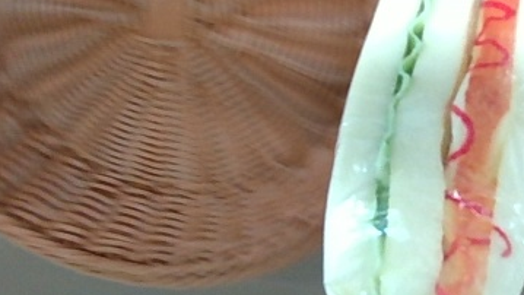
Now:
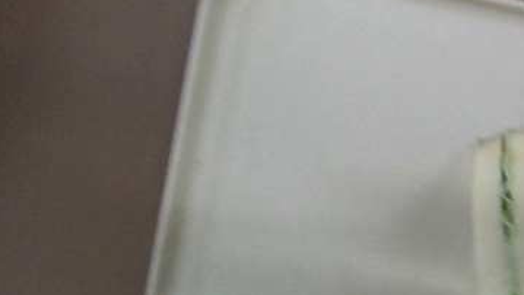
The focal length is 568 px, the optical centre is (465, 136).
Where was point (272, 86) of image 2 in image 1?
out of view
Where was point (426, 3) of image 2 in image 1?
out of view
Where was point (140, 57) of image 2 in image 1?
out of view
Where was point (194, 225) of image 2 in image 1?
out of view
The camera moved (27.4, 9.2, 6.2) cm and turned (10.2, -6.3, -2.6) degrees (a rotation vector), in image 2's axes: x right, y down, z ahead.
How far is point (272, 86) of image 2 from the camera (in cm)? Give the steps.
Match in image 1: out of view, so can't triangulate
Estimated depth: about 26.1 cm
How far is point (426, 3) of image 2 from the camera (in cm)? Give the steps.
Match in image 1: out of view, so can't triangulate
Estimated depth: about 25.2 cm
